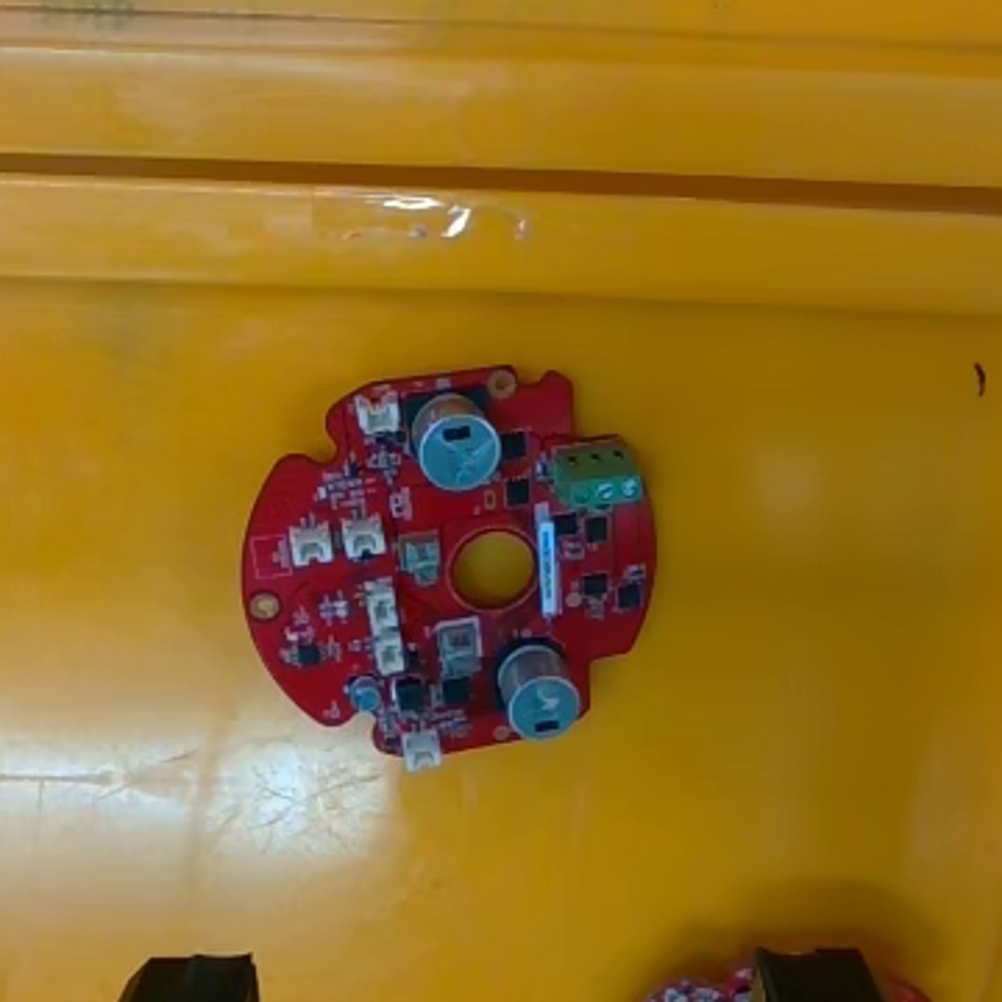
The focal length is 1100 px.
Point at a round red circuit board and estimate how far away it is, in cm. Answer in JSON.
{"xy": [352, 583], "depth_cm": 23.6}
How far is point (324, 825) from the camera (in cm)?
27.7
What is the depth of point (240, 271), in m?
0.162
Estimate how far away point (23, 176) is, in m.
0.155
